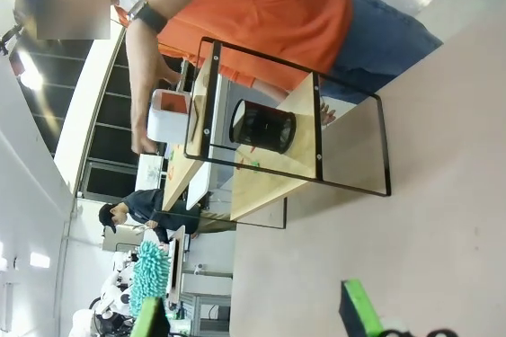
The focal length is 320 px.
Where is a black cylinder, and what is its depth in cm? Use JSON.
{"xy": [262, 125], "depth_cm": 56.2}
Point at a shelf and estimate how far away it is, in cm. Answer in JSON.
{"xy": [259, 186], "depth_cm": 68.4}
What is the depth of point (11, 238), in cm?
278.1
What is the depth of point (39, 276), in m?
3.765
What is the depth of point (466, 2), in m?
1.001
